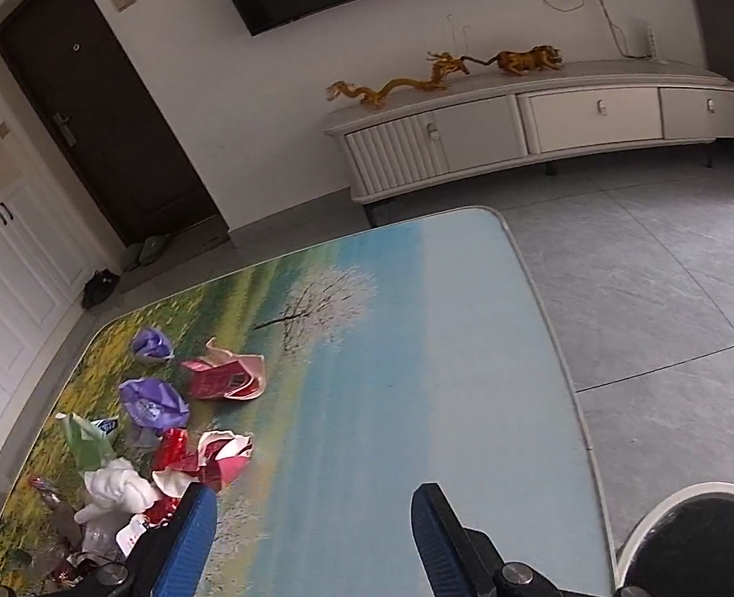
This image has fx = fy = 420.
What's the additional depth of pixel (538, 130) compared with pixel (344, 515)? Answer in feet. Number only.

3.5

the depth at pixel (208, 276)? Answer in feet. Number only.

5.7

distance camera pixel (630, 340)
Answer in feet. Number only.

2.6

What's the depth to pixel (451, 100)? Answer in feet. Number only.

4.1

Pixel (61, 127) closer than 2.9 ft to the lens?

No.

From where this photo was taken, how far away is pixel (38, 191)? Answer in feet. Number only.

6.3

Find the real distance, not the image one, between pixel (208, 276) and pixel (61, 127). Answer in feet. Number only.

5.1

